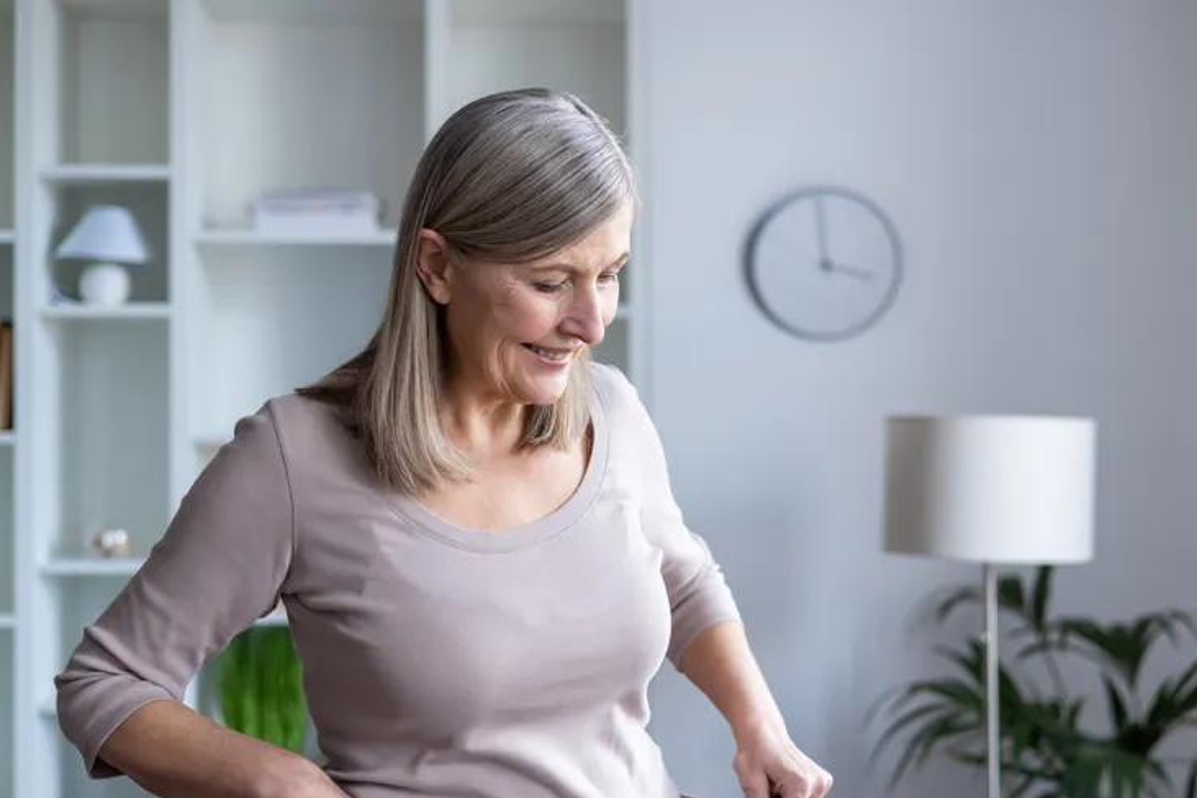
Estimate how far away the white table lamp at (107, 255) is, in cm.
318.0
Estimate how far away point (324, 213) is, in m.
3.234
